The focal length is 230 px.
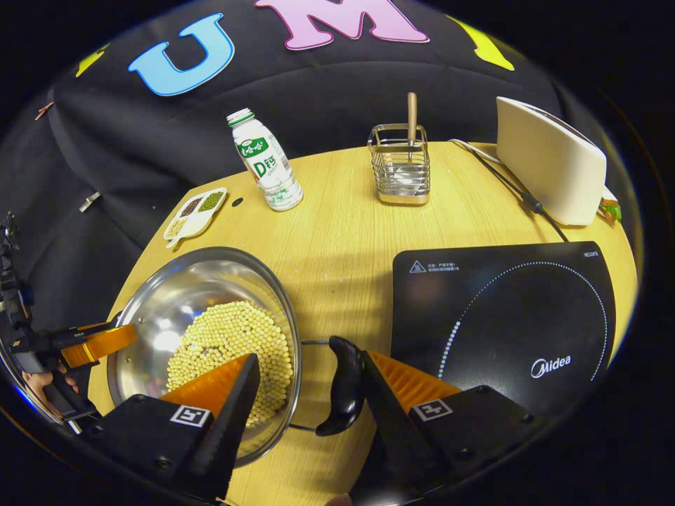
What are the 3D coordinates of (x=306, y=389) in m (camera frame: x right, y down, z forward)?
(-0.023, 0.142, 0.172)

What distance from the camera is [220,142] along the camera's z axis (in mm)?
506

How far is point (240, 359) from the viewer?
121 mm

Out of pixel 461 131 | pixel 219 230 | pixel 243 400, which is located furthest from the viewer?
pixel 461 131

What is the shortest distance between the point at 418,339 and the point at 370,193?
269 mm

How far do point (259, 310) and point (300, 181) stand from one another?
31.4 centimetres

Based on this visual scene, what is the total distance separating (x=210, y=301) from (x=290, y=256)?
0.404 ft

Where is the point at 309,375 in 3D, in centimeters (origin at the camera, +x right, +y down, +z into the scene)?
(-2.3, 13.0, 18.3)

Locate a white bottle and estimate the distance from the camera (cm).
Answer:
[267, 162], 29.3 cm

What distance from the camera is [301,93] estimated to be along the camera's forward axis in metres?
0.44

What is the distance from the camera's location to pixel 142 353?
0.564 ft

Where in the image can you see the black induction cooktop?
(507, 316)

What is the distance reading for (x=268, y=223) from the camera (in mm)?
358

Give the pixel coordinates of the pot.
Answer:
[183,288]

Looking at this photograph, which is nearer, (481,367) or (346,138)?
(481,367)

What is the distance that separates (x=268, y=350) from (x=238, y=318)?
2.32 inches

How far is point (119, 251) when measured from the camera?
1.724 ft

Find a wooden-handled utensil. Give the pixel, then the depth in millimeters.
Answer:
[401, 166], 269 millimeters

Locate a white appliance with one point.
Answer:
(548, 173)

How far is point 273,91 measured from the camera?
0.43 m

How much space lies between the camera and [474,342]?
128mm

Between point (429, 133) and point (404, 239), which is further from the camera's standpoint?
point (429, 133)
